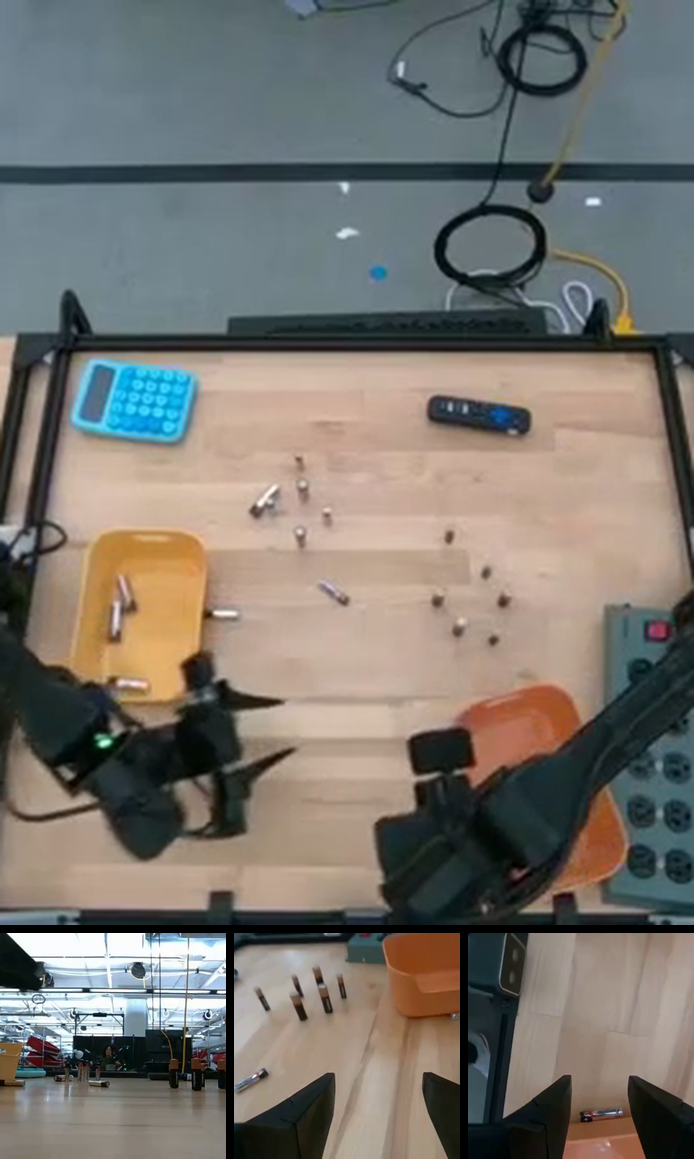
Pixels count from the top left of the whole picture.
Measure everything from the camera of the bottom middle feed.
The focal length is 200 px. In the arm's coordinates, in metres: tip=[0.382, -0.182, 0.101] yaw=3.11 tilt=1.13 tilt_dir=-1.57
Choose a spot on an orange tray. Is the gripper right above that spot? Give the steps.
Orange tray: pixel (453, 976)
Going straight down, the gripper lands at: (380, 1155)
Gap right in the image ~ 0.156 m
Gap up in the image ~ 0.295 m
Image right, in the arm's axes = (cos(yaw), sin(yaw)) = (cos(3.11), sin(3.11)) = (-1.000, 0.032)
Image up, in the arm's axes = (-sin(yaw), cos(yaw)) = (-0.032, -1.000)
Move = gap right * image right + gap up * image up = 0.156 * (-1.000, 0.032) + 0.295 * (-0.032, -1.000) = (-0.165, -0.290) m
New position = tip + move = (0.382, -0.182) + (-0.165, -0.290) = (0.217, -0.472) m
Length of the move = sqrt((-0.165)**2 + (-0.290)**2) = 0.334 m
Lined up (within 0.02 m)? 0.334 >= 0.02, so no
